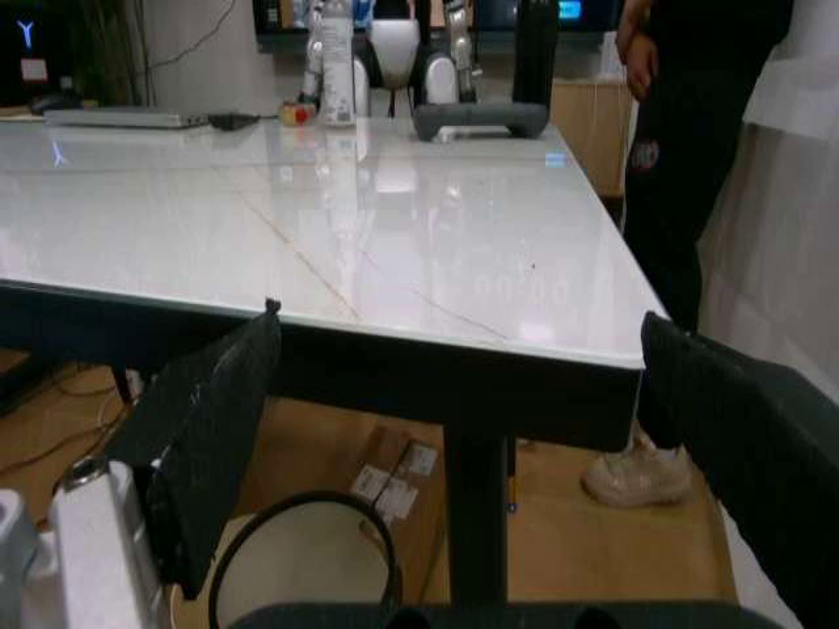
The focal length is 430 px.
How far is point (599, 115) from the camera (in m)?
1.996
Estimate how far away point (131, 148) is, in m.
0.603
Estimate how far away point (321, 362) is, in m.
0.213
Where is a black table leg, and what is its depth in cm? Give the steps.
Position in the image: (476, 459)
Endpoints: (448, 516), (505, 516)
Apparent size = 505 - 448 = 57 px
True size ≈ 4.1 cm
Distance = focal length × true size / apparent size = 430 × 4.1 / 57 = 30.9 cm
